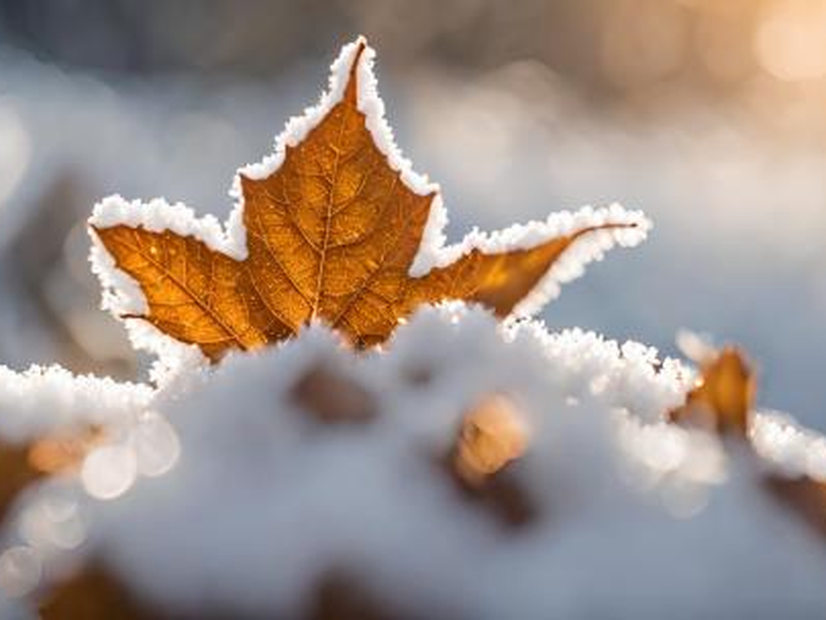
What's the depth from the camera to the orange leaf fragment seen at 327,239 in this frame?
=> 304 millimeters
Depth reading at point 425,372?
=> 242 millimeters
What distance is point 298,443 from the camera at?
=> 227 millimeters
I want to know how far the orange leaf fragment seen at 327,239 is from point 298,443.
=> 82 millimeters
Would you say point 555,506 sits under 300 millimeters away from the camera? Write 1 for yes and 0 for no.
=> 1
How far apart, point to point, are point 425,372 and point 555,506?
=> 29 millimeters
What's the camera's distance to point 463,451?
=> 226 millimeters
